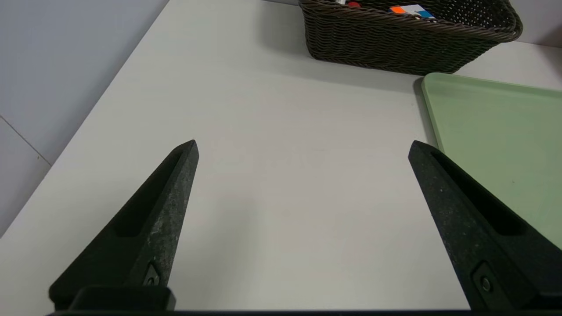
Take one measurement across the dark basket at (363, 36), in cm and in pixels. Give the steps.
Physical span ≈ 26.5 cm
Opposite edges: (306, 37), (517, 37)
Apparent span = 517 - 306 = 211 px
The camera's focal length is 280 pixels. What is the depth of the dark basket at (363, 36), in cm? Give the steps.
Depth = focal length * physical span / apparent span = 280 * 26.5 / 211 = 35.2 cm
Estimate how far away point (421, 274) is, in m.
0.262
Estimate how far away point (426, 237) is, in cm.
28.4
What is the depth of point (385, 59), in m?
0.417
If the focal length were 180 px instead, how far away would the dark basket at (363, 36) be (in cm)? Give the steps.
Depth = focal length * physical span / apparent span = 180 * 26.5 / 211 = 22.6 cm
